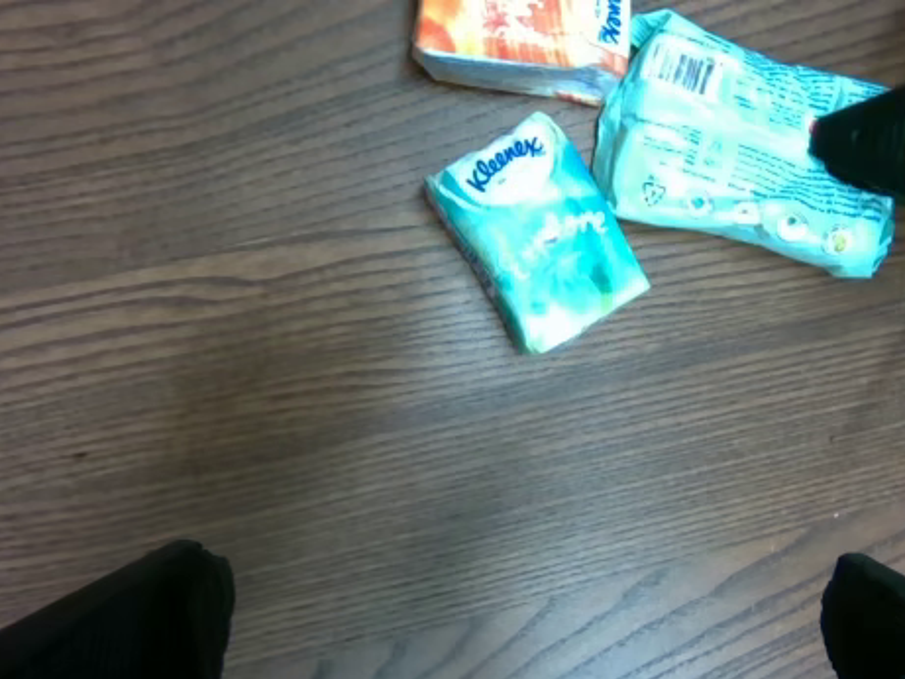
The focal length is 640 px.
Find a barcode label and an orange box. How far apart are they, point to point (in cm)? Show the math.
Barcode label: pixel (682, 67), depth ≈ 23.3 cm
Orange box: pixel (542, 48), depth ≈ 21.8 cm
Offset in the image plane ≈ 5.2 cm
Depth offset = 23.3 - 21.8 = 1.5 cm
Total distance = √(offset in the image plane² + depth offset²) = √(5.2² + 1.5²) = 5.4 cm
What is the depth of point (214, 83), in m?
0.230
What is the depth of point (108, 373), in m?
0.231
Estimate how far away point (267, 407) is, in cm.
24.0
